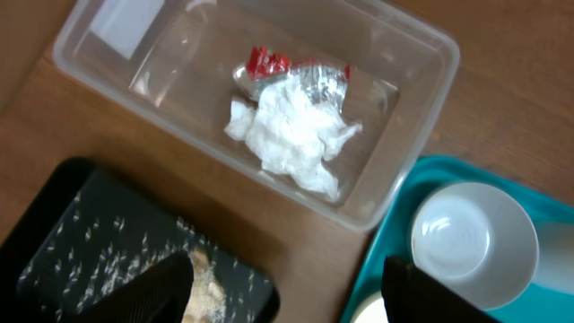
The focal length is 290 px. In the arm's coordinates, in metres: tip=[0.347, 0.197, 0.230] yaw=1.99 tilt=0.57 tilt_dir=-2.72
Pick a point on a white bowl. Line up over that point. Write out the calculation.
White bowl: at (473, 234)
Spot straight below the gripper: (286, 215)
Gap right in the picture ≈ 0.205 m
Gap up in the picture ≈ -0.019 m
Picture right, in the arm's axes = (cos(yaw), sin(yaw)) = (cos(1.99), sin(1.99)) = (-0.407, 0.913)
Picture up, in the arm's axes = (-sin(yaw), cos(yaw)) = (-0.913, -0.407)
Move = gap right * picture right + gap up * picture up = 0.205 * (-0.407, 0.913) + (-0.019) * (-0.913, -0.407) = (-0.066, 0.195) m
Goal = tip + move = (0.347, 0.197) + (-0.066, 0.195) = (0.281, 0.392) m
Length of the move = sqrt((-0.066)^2 + 0.195^2) = 0.206 m
Lined up already (within 0.02 m)? 0.206 >= 0.02, so no
